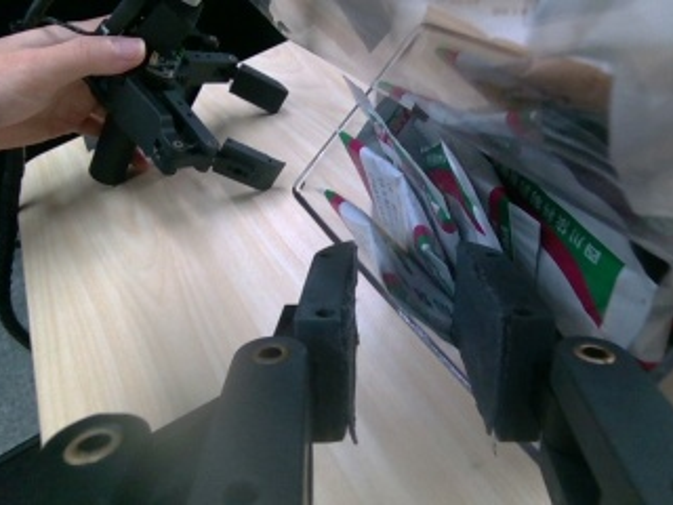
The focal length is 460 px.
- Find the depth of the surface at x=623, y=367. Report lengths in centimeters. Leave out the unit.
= 6.4
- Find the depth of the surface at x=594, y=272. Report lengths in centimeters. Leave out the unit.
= 9.6
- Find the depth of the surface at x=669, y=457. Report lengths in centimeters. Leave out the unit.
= 4.9
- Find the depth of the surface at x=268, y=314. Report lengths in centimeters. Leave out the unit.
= 23.9
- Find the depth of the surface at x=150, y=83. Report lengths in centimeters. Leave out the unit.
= 27.9
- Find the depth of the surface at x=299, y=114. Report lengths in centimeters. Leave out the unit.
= 37.0
